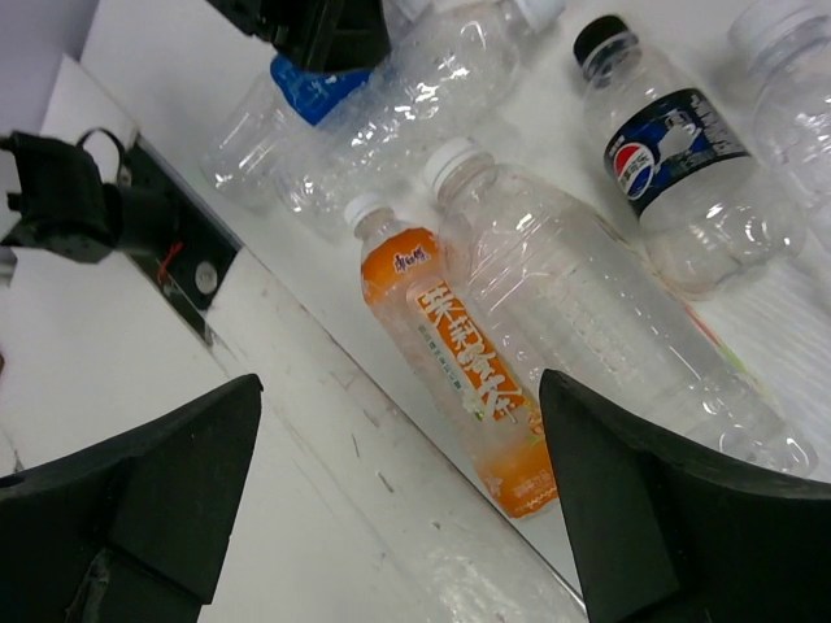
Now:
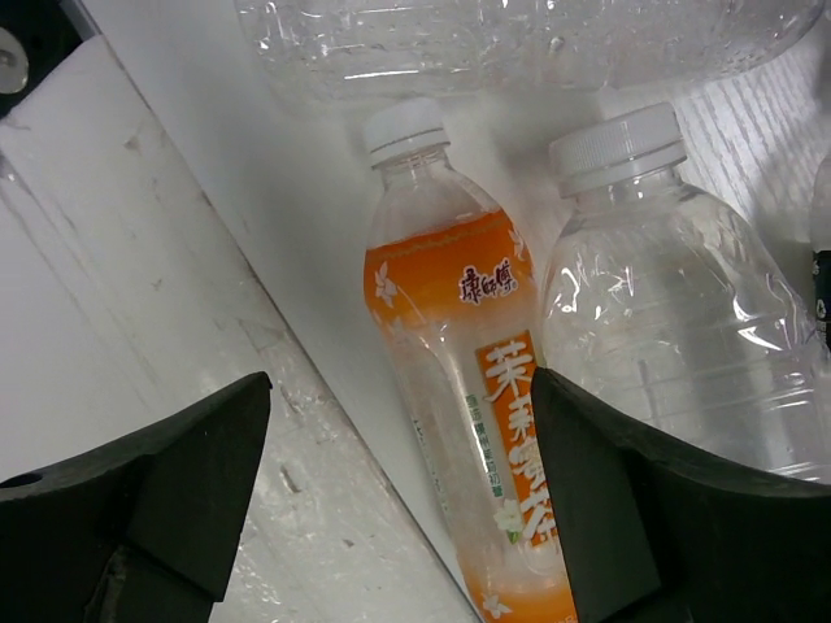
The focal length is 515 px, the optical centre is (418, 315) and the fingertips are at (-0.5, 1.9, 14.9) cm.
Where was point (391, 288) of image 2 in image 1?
[366, 284]
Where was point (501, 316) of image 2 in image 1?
[424, 275]
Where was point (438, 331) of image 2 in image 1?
[392, 295]
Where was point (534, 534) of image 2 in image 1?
[494, 411]
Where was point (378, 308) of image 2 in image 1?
[367, 301]
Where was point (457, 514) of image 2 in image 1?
[450, 420]
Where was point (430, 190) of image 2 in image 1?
[382, 231]
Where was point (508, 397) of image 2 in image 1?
[445, 322]
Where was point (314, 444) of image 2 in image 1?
[393, 447]
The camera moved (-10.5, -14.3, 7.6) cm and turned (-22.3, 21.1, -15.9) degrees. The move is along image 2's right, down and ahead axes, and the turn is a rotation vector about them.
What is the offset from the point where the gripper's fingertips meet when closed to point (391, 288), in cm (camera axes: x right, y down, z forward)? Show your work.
In image 1: (366, 284)
Lens distortion: small
Corrected for the turn = (366, 284) rotated by (22.3, -21.1, 15.9) degrees = (184, 1)
Shift in y = 1 − 288 = -287 px
Pixels from centre = 1 − 315 = -314 px
Depth = (focal length × move down − pixels from centre × move ahead) / shift = (515 × (-14.3) − (-314) × 7.6) / (-287) = (-7364.5 − (-2386.4)) / (-287) = -4978.1 / (-287) = 17.3 cm
Right of the camera = (x − centre x) × depth / focal length = (391 − 418) × 17.3 / 515 = -0.9 cm
Down from the camera = (y − centre y) × depth / focal length = (288 − 315) × 17.3 / 515 = -0.9 cm
Offset = (right, down, depth) − fingertips = (-0.9, -0.9, 17.3) − (-0.5, 1.9, 14.9) = (-0.4, -2.8, 2.4) cm
Would the fingertips close on that exact spot? no
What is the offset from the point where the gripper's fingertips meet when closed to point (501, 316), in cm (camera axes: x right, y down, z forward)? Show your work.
In image 1: (424, 275)
Lens distortion: small
Corrected for the turn = (424, 275) rotated by (22.3, -21.1, 15.9) degrees = (260, 20)
Shift in y = 20 − 316 = -296 px
Pixels from centre = 20 − 315 = -295 px
Depth = (focal length × move down − pixels from centre × move ahead) / shift = (515 × (-14.3) − (-295) × 7.6) / (-296) = (-7364.5 − (-2242)) / (-296) = -5122.5 / (-296) = 17.3 cm
Right of the camera = (x − centre x) × depth / focal length = (501 − 418) × 17.3 / 515 = 2.8 cm
Down from the camera = (y − centre y) × depth / focal length = (316 − 315) × 17.3 / 515 = 0.0 cm
Offset = (right, down, depth) − fingertips = (2.8, 0.0, 17.3) − (-0.5, 1.9, 14.9) = (3.3, -1.9, 2.4) cm
Would the fingertips close on that exact spot? no
